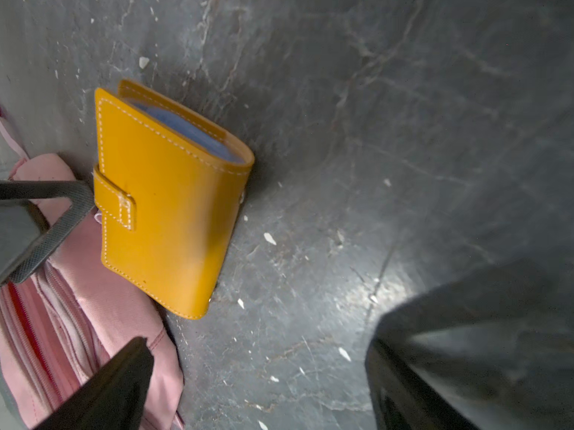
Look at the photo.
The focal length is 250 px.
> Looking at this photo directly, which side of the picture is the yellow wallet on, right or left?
left
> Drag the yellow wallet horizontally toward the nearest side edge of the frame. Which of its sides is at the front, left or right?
left
